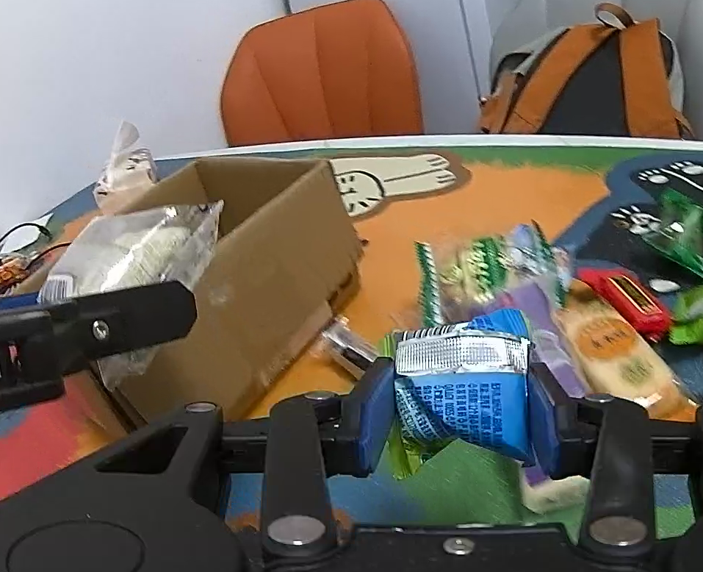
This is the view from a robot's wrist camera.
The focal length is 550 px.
the spot at (x=539, y=552) observed depth: 5 centimeters
camera depth of the spot at (x=207, y=102): 121 centimeters
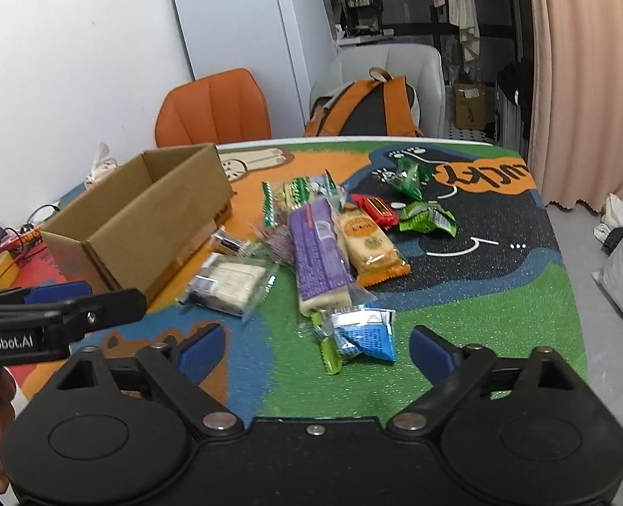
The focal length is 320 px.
the snacks at (x=319, y=246) observed depth: 26 centimeters
camera depth of the worktop at (x=501, y=311): 22 centimeters
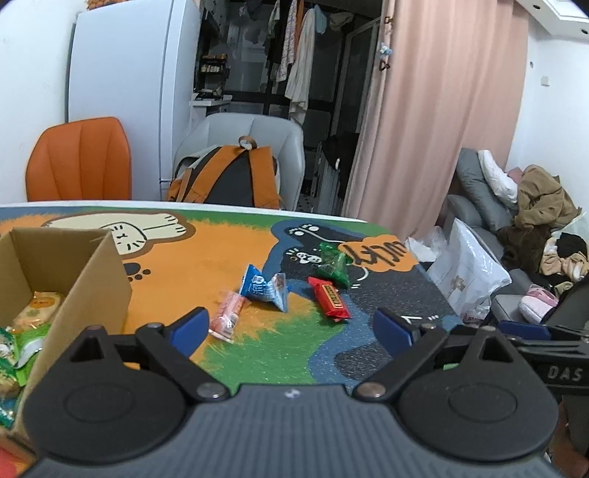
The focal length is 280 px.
the green packet at (x=333, y=263) observed depth: 36 centimeters
camera depth of the blue packet at (x=263, y=285): 30 centimeters
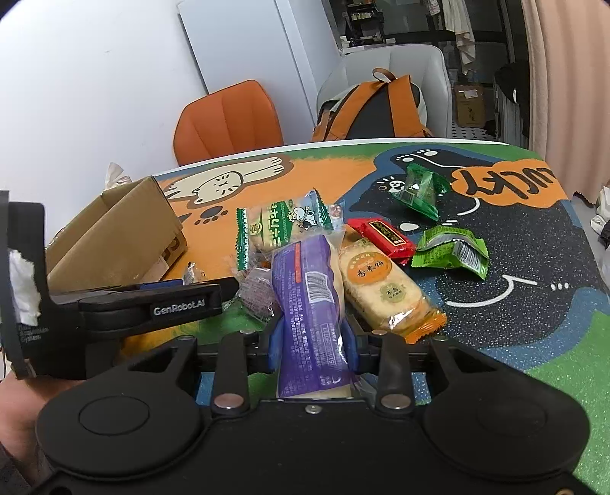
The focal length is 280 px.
the spot at (x=146, y=124) observed depth: 93 centimeters
camera depth of the purple pack at (x=309, y=305): 14 centimeters
